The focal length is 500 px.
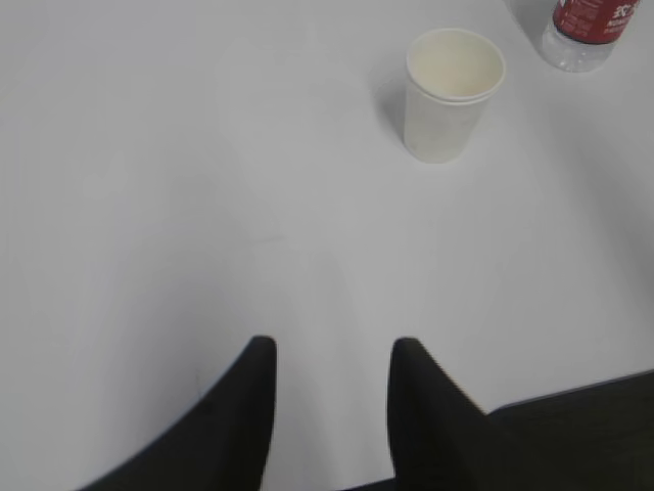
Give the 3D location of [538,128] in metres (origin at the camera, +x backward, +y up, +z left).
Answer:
(-0.438, 0.087, -0.183)

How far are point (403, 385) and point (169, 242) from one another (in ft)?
1.025

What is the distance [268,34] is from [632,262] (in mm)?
386

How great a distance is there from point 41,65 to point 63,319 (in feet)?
0.915

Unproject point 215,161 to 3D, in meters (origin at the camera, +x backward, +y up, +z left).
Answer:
(-0.425, 0.057, 0.095)

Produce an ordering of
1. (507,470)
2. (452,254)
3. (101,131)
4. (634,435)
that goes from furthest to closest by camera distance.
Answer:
1. (101,131)
2. (452,254)
3. (634,435)
4. (507,470)

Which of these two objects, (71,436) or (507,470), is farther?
(71,436)

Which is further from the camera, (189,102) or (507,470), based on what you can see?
(189,102)

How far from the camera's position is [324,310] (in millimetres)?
351

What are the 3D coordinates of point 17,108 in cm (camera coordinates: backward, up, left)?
(-46.2, 10.9, 28.1)

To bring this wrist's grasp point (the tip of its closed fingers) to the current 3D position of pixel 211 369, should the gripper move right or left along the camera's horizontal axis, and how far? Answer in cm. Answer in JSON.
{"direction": "left", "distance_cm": 7.8}

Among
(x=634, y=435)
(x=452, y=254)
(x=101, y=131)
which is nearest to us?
(x=634, y=435)

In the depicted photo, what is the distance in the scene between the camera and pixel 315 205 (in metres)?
0.399

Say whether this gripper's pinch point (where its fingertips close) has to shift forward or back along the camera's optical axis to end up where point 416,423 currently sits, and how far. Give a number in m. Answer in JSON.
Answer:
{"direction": "back", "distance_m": 0.028}

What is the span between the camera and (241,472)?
8.0 centimetres

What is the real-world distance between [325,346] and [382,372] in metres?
0.041

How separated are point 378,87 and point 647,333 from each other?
11.50 inches

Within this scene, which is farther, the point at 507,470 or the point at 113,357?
the point at 113,357

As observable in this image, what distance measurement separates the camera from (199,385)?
326mm

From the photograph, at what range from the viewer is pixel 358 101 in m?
0.460

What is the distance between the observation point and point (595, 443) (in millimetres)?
303

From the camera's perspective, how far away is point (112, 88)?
0.474m

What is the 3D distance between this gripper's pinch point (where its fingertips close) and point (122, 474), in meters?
0.061

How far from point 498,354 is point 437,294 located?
0.181 ft

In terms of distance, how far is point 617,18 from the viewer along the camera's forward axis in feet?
1.394

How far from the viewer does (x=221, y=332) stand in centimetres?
34.4

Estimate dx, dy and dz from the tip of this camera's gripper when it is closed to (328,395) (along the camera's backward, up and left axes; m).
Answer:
(-0.200, -0.074, 0.001)
